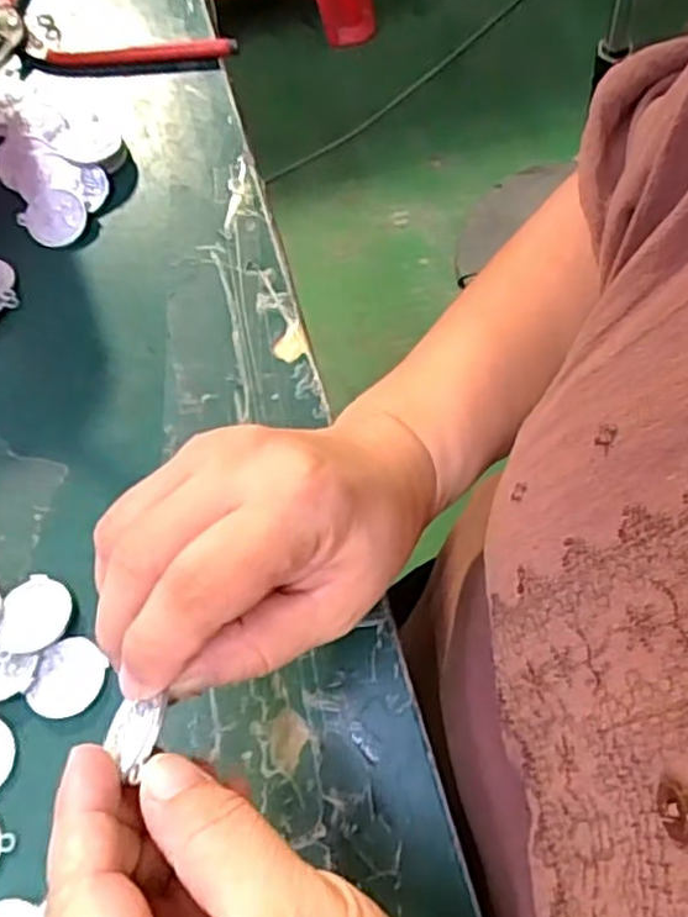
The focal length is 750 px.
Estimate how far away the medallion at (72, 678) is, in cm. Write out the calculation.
Endpoints: (87, 639), (50, 721)
Actual size ≈ 3.4 cm
Size in the image = √((87 − 50)² + (721 − 639)²) = 90 px
Distance = focal length × actual size ÷ size in the image = 750 × 3.4 ÷ 90 = 28.3 cm
